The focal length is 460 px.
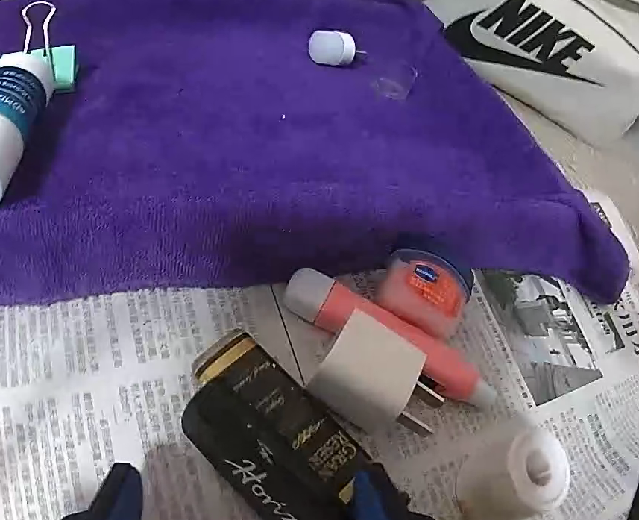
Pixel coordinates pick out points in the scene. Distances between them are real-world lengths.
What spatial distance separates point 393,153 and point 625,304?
16.9 centimetres

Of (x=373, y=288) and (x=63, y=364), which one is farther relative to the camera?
(x=373, y=288)

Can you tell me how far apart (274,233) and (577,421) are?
0.156 m

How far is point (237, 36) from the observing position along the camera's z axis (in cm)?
27.1

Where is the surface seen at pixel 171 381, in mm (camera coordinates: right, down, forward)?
(-47, 38, 136)

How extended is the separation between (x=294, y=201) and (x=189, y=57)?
0.522 ft

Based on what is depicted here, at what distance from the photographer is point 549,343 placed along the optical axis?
19.8 cm

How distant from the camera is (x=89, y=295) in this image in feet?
0.465

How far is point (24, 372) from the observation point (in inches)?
4.80

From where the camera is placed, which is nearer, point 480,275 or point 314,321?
point 314,321

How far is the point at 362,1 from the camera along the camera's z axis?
0.298 m

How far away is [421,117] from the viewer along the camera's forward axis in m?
0.270

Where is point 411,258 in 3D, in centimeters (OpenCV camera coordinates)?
(3.5, -0.1, 17.1)

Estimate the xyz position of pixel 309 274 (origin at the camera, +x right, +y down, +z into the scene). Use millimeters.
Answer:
(-4, 5, 162)

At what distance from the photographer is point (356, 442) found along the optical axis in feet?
0.430

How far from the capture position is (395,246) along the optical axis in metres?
0.178

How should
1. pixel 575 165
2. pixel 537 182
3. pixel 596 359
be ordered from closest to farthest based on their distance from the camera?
1. pixel 596 359
2. pixel 537 182
3. pixel 575 165

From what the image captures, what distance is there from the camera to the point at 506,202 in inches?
7.27

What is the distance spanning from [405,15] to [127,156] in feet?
0.765

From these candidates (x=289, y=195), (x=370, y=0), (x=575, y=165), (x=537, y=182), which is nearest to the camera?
(x=289, y=195)

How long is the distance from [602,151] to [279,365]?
411 millimetres

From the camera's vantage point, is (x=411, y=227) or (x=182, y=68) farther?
(x=182, y=68)

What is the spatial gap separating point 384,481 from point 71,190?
157 mm
